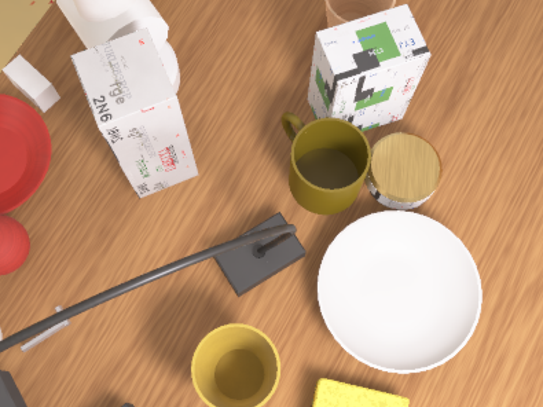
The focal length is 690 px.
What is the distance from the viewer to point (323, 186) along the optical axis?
80.0 cm

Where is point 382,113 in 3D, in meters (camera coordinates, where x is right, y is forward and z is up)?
(0.128, 0.791, 0.103)

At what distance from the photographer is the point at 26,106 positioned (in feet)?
2.647

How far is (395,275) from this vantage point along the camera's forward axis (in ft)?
2.522

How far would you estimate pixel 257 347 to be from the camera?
0.707m

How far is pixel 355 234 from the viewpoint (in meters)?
0.761

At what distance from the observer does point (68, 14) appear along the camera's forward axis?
69.4 centimetres

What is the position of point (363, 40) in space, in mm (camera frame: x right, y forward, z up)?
(92, 689, 162)

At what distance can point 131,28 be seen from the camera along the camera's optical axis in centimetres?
66.7

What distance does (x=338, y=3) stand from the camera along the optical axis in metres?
0.845

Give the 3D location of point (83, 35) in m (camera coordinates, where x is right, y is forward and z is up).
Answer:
(-0.187, 0.684, 0.167)

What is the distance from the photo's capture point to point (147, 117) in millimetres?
624
